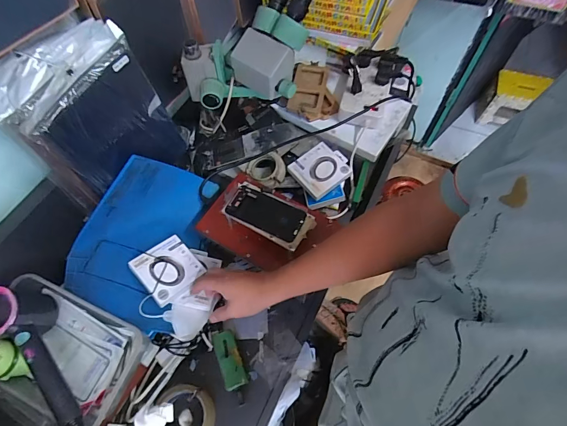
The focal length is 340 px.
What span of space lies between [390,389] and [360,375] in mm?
66

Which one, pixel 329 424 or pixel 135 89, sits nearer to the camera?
pixel 329 424

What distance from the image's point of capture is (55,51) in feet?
1.56

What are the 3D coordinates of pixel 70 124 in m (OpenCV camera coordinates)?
(-0.325, -0.135, 0.501)

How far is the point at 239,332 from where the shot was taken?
2.146ft

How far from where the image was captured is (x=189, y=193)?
28.91 inches

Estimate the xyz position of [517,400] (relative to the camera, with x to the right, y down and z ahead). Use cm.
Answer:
(13.3, 10.7, 20.1)

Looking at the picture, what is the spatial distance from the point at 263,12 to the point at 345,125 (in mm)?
289

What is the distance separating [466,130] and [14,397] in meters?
2.12

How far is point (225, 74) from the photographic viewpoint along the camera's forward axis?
30.59 inches

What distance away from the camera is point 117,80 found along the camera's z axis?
21.07 inches

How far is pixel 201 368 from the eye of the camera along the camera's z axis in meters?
0.63

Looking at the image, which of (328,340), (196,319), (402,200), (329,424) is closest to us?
(402,200)

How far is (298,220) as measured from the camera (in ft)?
2.06

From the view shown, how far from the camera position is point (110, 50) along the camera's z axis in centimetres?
51.0

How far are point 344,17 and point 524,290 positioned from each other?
826mm

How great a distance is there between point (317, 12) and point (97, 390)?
0.94m

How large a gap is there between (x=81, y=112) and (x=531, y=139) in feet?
1.84

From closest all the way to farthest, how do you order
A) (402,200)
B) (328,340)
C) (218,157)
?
1. (402,200)
2. (218,157)
3. (328,340)

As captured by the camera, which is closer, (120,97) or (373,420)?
(373,420)

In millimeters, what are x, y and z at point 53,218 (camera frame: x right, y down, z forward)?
(-437, 10, 625)

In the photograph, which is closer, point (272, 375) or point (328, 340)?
point (272, 375)

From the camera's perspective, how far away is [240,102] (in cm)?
87.5
